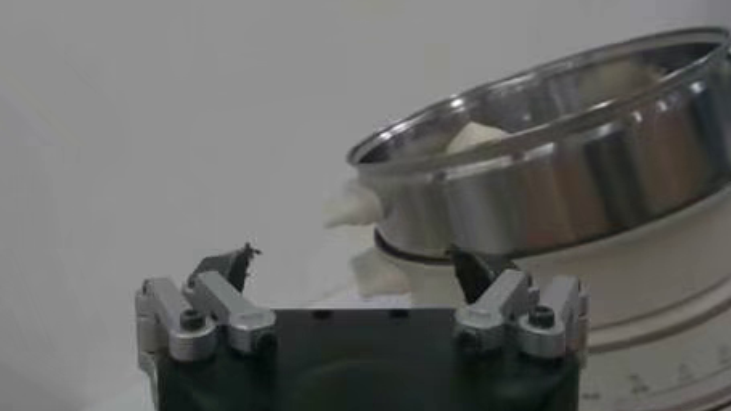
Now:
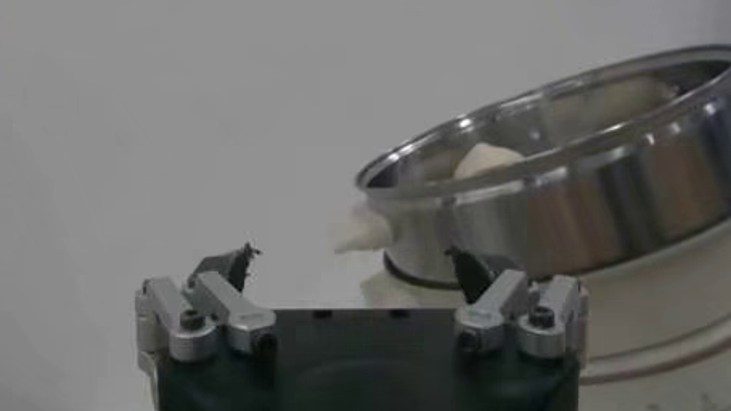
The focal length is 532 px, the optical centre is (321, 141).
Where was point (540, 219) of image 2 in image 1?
[528, 194]
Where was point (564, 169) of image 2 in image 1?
[552, 145]
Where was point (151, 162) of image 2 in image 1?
[144, 140]
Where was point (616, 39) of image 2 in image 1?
[608, 24]
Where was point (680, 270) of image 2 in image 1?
[662, 245]
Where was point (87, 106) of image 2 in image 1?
[79, 83]
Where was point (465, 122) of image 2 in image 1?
[456, 102]
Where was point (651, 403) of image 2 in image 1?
[632, 373]
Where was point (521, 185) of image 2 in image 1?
[509, 160]
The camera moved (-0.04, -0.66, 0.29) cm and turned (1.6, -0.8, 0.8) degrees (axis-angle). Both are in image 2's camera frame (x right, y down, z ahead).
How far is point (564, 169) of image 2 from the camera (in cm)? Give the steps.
In image 1: (552, 145)
Lens distortion: small
Corrected for the turn = (552, 145) rotated by (-1.6, 0.8, -0.8) degrees = (561, 157)
Disparity in y = 157 - 169 = -12 px
Pixels from centre = 157 - 141 = 16 px
Depth = (focal length × move down - pixels from centre × move ahead) / disparity = (532 × (-0.66) - 16 × 0.29) / (-12) = (-351.12 - 4.64) / (-12) = -355.76 / (-12) = 29.6 cm
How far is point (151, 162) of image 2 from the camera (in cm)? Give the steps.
In image 1: (144, 140)
Lens distortion: small
Corrected for the turn = (144, 140) rotated by (-1.6, 0.8, -0.8) degrees = (152, 157)
Disparity in y = 157 - 162 = -5 px, too small to triangulate
Estimated depth ≈ 67.2 cm
